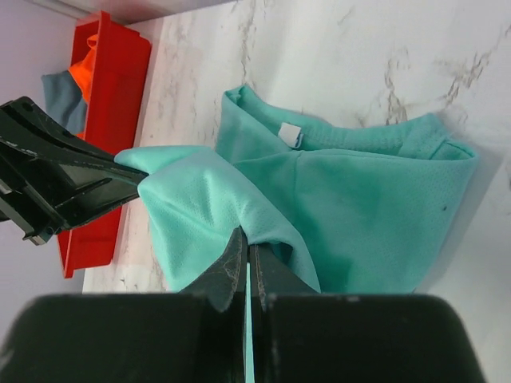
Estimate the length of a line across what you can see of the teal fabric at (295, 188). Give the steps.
Physical span: about 17.6 cm
Endpoints: (139, 187), (463, 191)
Apparent span = sqrt((463 - 139)^2 + (191 - 187)^2) = 324 px
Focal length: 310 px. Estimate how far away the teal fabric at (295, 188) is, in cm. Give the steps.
Distance from the camera = focal length * physical span / apparent span = 310 * 17.6 / 324 = 16.8 cm
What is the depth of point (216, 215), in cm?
16.0
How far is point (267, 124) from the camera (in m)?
0.24
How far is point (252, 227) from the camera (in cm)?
13.1
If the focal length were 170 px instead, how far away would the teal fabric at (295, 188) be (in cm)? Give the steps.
Distance from the camera = focal length * physical span / apparent span = 170 * 17.6 / 324 = 9.2 cm
